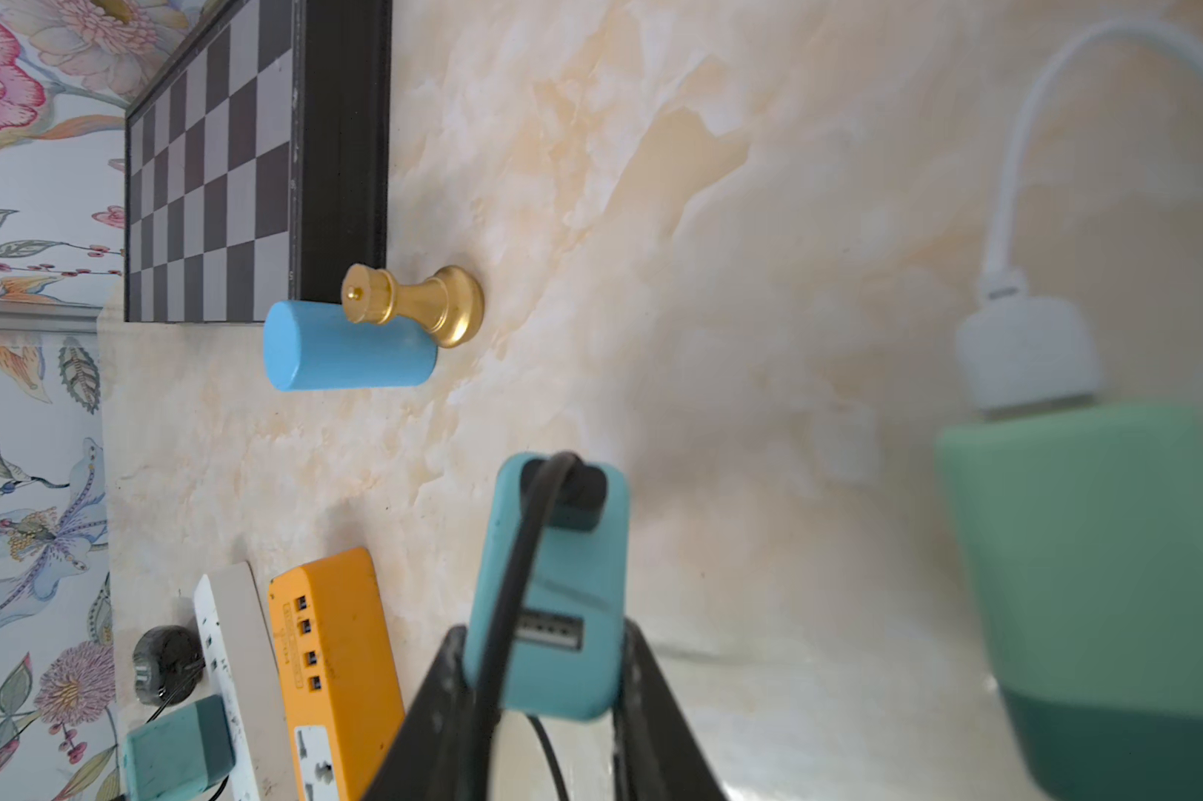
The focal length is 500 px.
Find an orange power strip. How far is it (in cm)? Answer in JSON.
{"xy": [324, 600], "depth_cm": 21.7}
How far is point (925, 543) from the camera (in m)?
0.103
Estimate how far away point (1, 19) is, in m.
0.319
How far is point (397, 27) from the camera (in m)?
0.222
